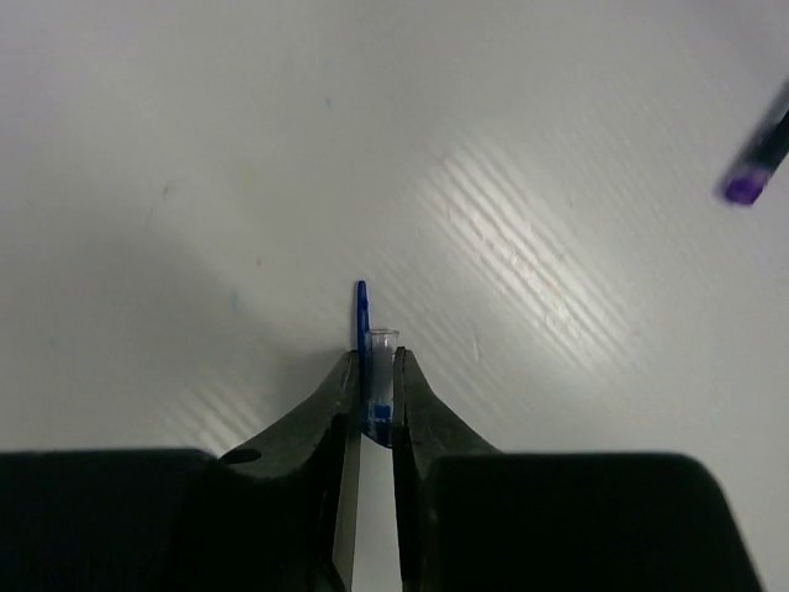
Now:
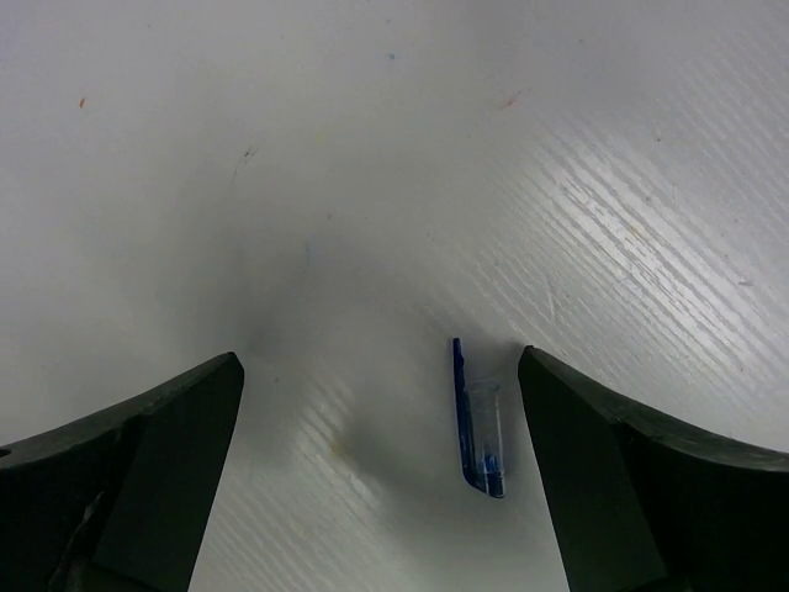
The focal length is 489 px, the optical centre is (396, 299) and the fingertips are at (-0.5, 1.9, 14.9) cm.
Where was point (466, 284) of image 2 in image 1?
[398, 334]
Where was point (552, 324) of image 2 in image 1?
[478, 372]
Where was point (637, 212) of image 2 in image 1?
[552, 269]
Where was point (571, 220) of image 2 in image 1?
[495, 273]
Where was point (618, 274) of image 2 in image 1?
[534, 324]
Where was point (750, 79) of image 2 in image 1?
[643, 158]
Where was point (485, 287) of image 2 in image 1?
[416, 335]
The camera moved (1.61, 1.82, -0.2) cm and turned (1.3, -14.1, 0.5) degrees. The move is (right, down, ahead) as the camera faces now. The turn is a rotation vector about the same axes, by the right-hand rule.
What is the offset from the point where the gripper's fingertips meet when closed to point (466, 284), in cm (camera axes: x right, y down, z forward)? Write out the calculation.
Same point in image 1: (398, 334)
Lens distortion: small
Corrected for the turn = (398, 334) rotated by (-1.3, 14.1, -0.5) degrees = (521, 346)
Parallax in y = 346 - 284 = 62 px
Pixels from centre = 346 - 299 = 47 px
Depth = (focal length * move down - pixels from centre * move ahead) / parallax = (489 * 1.82 - 47 * (-0.2)) / 62 = (889.98 - (-9.4)) / 62 = 899.38 / 62 = 14.5 cm
Right of the camera = (x - centre x) * depth / focal length = (466 - 396) * 14.5 / 489 = 2.1 cm
Down from the camera = (y - centre y) * depth / focal length = (284 - 299) * 14.5 / 489 = -0.4 cm
From the fingertips = (right, down, depth) - fingertips = (2.1, -0.4, 14.5) - (-0.5, 1.9, 14.9) = (2.6, -2.3, -0.4) cm
Would the fingertips close on that exact spot? no
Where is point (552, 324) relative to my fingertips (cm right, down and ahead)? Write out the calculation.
Same point in image 1: (478, 372)
Lens distortion: small
Corrected for the turn = (478, 372) rotated by (-1.3, 14.1, -0.5) degrees = (611, 388)
Parallax in y = 388 - 324 = 64 px
Pixels from centre = 388 - 299 = 89 px
Depth = (focal length * move down - pixels from centre * move ahead) / parallax = (489 * 1.82 - 89 * (-0.2)) / 64 = (889.98 - (-17.8)) / 64 = 907.78 / 64 = 14.2 cm
Right of the camera = (x - centre x) * depth / focal length = (552 - 396) * 14.2 / 489 = 4.5 cm
Down from the camera = (y - centre y) * depth / focal length = (324 - 299) * 14.2 / 489 = 0.7 cm
From the fingertips = (right, down, depth) - fingertips = (4.5, 0.7, 14.2) - (-0.5, 1.9, 14.9) = (5.0, -1.2, -0.7) cm
Would the fingertips close on that exact spot? no
